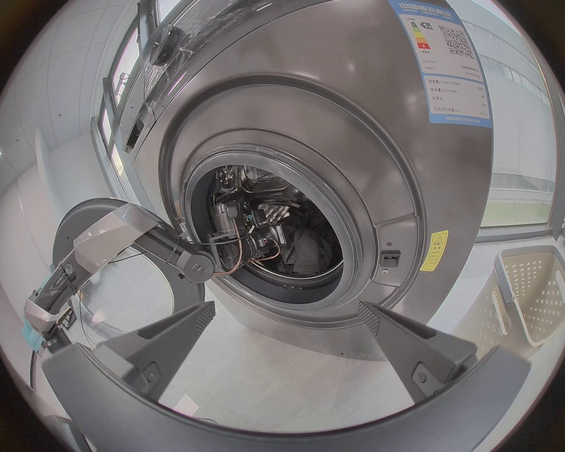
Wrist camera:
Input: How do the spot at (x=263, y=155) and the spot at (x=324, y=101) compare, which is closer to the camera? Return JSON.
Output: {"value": "spot at (x=324, y=101)"}
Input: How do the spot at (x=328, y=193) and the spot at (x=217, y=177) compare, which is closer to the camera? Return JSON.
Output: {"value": "spot at (x=328, y=193)"}
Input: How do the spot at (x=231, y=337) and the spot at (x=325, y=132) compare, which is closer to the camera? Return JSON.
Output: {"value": "spot at (x=325, y=132)"}
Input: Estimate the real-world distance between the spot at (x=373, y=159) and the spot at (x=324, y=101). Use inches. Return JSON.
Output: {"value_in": 2.3}
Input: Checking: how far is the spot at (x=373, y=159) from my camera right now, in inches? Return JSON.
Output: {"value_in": 4.2}
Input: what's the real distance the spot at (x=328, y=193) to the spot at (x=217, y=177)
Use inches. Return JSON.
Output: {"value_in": 8.2}
